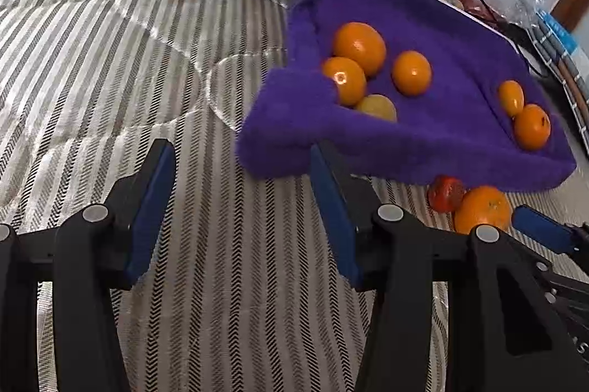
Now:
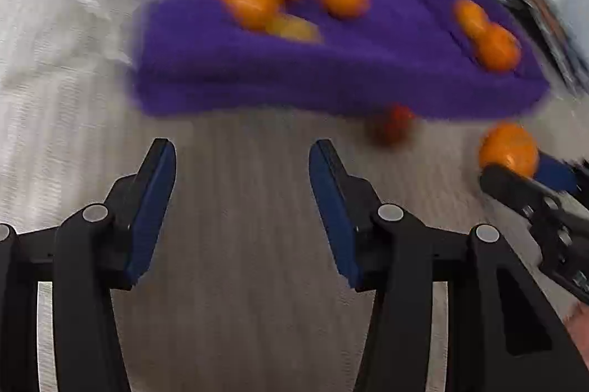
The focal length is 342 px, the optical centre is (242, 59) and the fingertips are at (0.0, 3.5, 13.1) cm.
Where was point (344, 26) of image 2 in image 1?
[412, 103]
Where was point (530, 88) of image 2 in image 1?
[558, 167]
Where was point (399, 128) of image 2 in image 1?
[448, 196]
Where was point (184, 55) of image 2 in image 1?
[290, 127]
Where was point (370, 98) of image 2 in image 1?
[430, 171]
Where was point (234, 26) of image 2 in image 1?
[332, 103]
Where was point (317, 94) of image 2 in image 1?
[390, 164]
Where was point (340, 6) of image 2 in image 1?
[409, 84]
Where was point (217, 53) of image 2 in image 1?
[317, 127]
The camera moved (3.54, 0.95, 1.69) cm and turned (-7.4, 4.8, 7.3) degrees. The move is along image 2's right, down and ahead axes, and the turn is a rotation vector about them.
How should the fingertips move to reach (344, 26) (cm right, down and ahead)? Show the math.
Same point in image 1: (412, 103)
Lens distortion: too large to triangulate
Depth ≈ 22.9 cm
Right of the camera ≈ 7.1 cm
Down from the camera ≈ -2.3 cm
From the fingertips = (right, down, depth) - fingertips = (7.1, -2.3, 22.9) - (0.0, 3.5, 13.1) = (7.1, -5.8, 9.8) cm
Would the fingertips close on that exact spot? no
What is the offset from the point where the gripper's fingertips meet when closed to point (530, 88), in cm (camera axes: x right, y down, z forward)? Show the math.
Same point in image 1: (558, 167)
Lens distortion: too large to triangulate
Depth ≈ 20.8 cm
Right of the camera ≈ 23.8 cm
Down from the camera ≈ 2.4 cm
From the fingertips = (right, down, depth) - fingertips = (23.8, 2.4, 20.8) - (0.0, 3.5, 13.1) = (23.8, -1.1, 7.7) cm
Would the fingertips close on that exact spot? no
